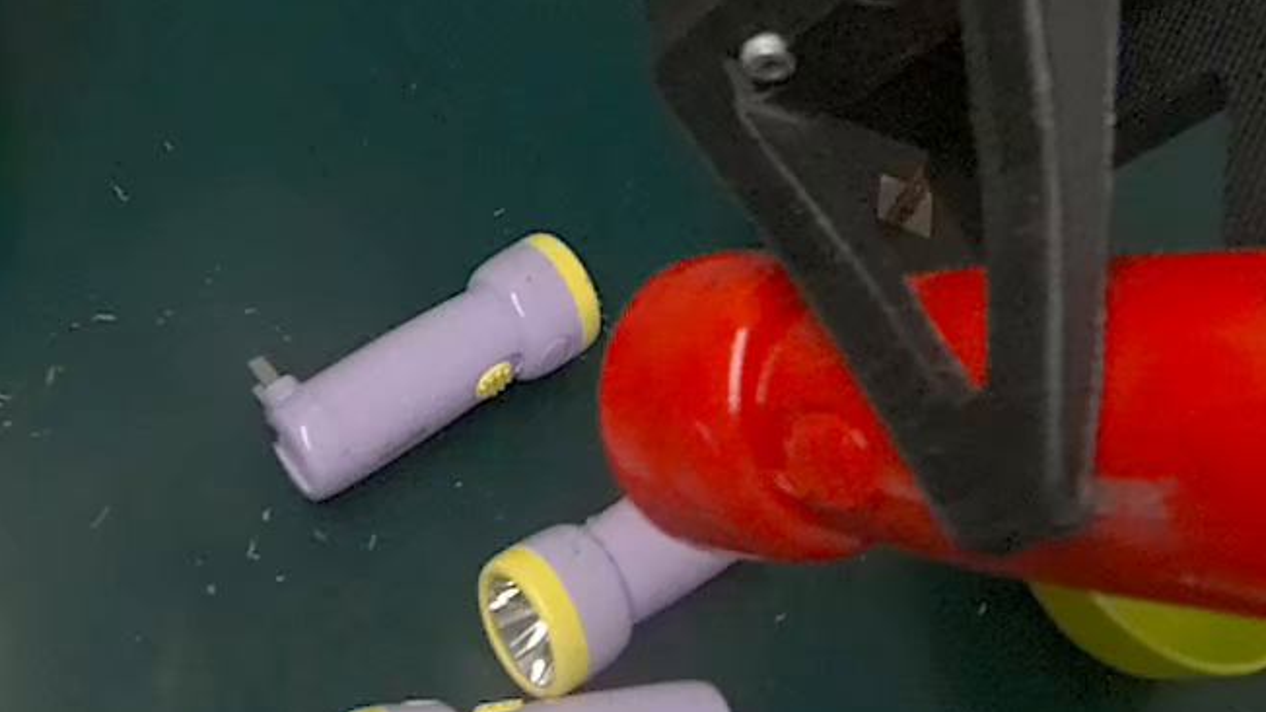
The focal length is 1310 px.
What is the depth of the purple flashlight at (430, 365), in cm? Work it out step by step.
Physical size ≈ 13.2 cm
Edge pixels: (271, 437), (594, 292)
Size in the image = √((594 - 271)² + (437 - 292)²) = 354 px
Distance = focal length × physical size / size in the image = 1310 × 13.2 / 354 = 48.8 cm
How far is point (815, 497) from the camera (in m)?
0.17
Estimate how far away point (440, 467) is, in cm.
47.9
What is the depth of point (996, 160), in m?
0.14
